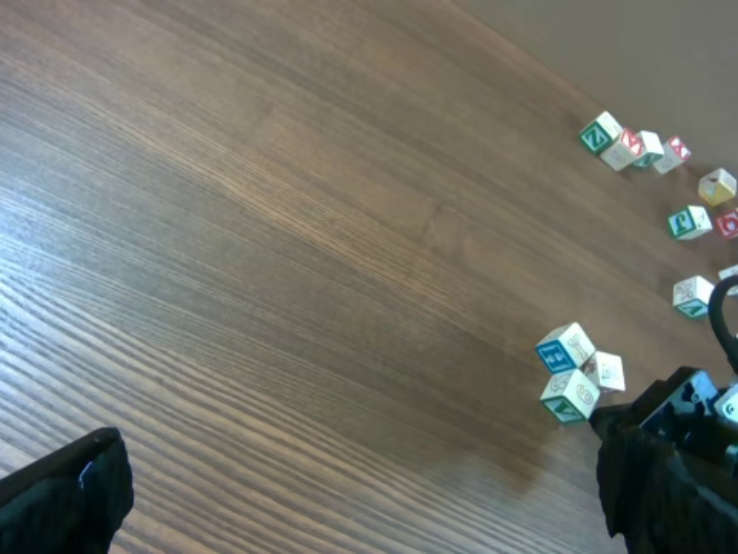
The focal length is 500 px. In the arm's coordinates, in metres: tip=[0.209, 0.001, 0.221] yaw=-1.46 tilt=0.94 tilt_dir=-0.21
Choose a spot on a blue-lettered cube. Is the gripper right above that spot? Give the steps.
Blue-lettered cube: at (565, 348)
Spot straight below the gripper: (213, 481)
Offset right in the picture: about 0.258 m
Offset up in the picture: about 0.105 m
Picture right, in the arm's axes = (cos(yaw), sin(yaw)) = (cos(-1.46), sin(-1.46)) = (0.111, -0.994)
Picture up, in the arm's axes = (-sin(yaw), cos(yaw)) = (0.994, 0.111)
Move = offset right * picture right + offset up * picture up = 0.258 * (0.111, -0.994) + 0.105 * (0.994, 0.111) = (0.133, -0.245) m
New position = tip + move = (0.209, 0.001) + (0.133, -0.245) = (0.342, -0.244) m
Distance to move = sqrt(0.133^2 + (-0.245)^2) = 0.279 m
Lined up (within 0.02 m)? 0.279 >= 0.02, so no
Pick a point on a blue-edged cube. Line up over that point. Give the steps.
Blue-edged cube: at (572, 394)
Spot straight below the gripper: (213, 481)
Offset right in the picture: about 0.259 m
Offset up in the picture: about 0.068 m
Picture right, in the arm's axes = (cos(yaw), sin(yaw)) = (cos(-1.46), sin(-1.46)) = (0.111, -0.994)
Picture up, in the arm's axes = (-sin(yaw), cos(yaw)) = (0.994, 0.111)
Move = offset right * picture right + offset up * picture up = 0.259 * (0.111, -0.994) + 0.068 * (0.994, 0.111) = (0.096, -0.250) m
New position = tip + move = (0.209, 0.001) + (0.096, -0.250) = (0.305, -0.249) m
Distance to move = sqrt(0.096^2 + (-0.250)^2) = 0.268 m
Lined up to begin with (within 0.02 m)? 0.268 >= 0.02, so no
